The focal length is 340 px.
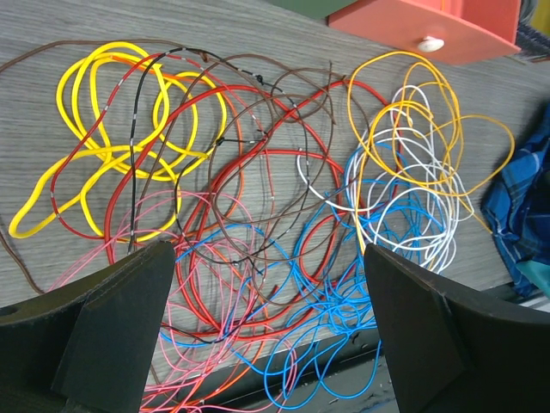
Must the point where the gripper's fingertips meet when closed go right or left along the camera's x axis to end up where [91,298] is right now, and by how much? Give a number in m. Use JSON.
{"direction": "left", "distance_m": 0.043}

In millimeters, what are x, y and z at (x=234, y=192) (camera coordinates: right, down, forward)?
(-32, -12, 258)

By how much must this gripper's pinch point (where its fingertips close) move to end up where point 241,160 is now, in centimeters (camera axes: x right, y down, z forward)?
(-2.2, -5.3, 9.7)

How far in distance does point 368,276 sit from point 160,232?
0.15m

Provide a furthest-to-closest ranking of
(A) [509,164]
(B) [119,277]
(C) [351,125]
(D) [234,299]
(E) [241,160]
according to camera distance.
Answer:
(A) [509,164] > (C) [351,125] > (D) [234,299] > (E) [241,160] > (B) [119,277]

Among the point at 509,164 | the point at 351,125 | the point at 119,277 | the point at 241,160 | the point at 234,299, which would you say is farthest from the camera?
the point at 509,164

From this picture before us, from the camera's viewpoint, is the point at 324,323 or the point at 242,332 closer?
the point at 242,332

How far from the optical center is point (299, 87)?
0.28m

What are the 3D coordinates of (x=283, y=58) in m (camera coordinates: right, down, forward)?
(0.006, -0.117, 0.264)

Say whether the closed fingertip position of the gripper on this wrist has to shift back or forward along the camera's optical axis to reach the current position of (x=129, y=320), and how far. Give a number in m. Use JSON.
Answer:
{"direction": "back", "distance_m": 0.046}

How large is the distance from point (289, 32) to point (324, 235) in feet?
0.57

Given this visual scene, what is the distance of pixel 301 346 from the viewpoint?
31.7cm

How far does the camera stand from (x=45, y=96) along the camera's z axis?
19.1 centimetres

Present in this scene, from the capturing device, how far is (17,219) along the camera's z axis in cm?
18.8

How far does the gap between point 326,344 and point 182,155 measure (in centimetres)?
23.5

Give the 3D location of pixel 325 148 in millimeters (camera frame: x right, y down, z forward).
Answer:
(43, -52, 292)

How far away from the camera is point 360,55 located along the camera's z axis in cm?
30.3

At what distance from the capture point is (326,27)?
0.28 metres

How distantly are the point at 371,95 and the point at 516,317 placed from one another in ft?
0.94

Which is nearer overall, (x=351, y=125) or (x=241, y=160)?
(x=241, y=160)

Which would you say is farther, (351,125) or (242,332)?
(351,125)

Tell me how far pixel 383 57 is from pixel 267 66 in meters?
0.13

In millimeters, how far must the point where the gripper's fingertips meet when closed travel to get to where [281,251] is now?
131

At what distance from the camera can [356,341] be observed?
0.36 metres

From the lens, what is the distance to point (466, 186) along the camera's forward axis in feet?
1.37

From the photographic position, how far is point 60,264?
0.21m
